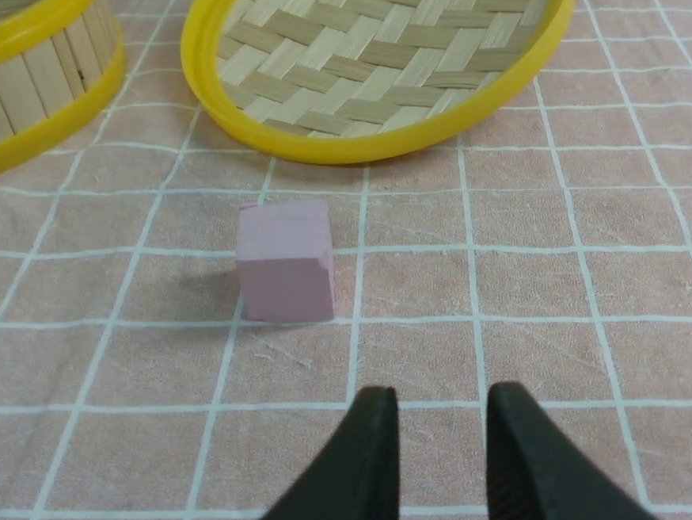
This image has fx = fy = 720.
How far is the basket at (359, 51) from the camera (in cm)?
39.9
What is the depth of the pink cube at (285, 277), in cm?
28.2
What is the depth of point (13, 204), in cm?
33.6
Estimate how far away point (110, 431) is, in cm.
24.8
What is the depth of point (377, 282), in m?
0.30
